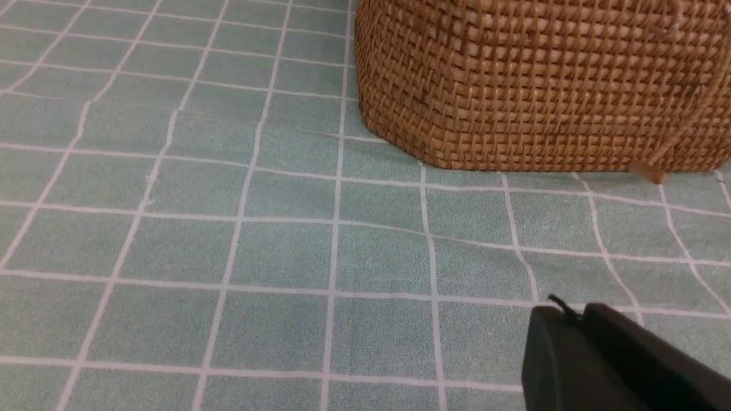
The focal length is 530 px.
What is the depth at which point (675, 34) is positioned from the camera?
10.05 inches

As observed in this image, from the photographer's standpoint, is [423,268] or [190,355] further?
[423,268]

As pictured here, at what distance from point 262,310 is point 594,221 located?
7.21 inches

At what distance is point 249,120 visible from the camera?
1.023 feet

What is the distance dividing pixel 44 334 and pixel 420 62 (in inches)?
8.10

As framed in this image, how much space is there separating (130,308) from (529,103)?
8.32 inches

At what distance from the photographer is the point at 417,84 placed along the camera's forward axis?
27.9 centimetres

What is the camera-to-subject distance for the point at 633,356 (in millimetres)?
95

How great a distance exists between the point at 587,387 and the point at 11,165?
280mm

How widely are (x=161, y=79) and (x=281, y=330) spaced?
195mm

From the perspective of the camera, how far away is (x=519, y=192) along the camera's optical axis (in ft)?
0.97

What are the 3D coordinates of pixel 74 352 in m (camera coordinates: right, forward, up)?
(-0.109, 0.198, -0.055)

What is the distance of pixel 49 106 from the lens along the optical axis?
29.7 centimetres

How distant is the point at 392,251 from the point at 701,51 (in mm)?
182

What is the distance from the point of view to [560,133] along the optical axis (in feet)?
0.95

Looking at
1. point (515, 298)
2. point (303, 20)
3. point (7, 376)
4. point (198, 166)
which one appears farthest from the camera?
point (303, 20)

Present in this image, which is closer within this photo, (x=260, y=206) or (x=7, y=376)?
(x=7, y=376)

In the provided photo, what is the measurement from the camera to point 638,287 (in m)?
0.26

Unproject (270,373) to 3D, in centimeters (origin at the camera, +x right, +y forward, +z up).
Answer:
(-3.6, 20.2, -6.5)

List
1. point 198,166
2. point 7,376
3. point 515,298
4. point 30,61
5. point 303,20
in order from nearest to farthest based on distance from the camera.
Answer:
point 7,376 < point 515,298 < point 198,166 < point 30,61 < point 303,20

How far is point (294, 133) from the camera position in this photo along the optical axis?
0.31 m

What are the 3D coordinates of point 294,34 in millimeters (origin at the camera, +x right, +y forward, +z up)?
(-52, 391, 126)

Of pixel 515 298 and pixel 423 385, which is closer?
pixel 423 385
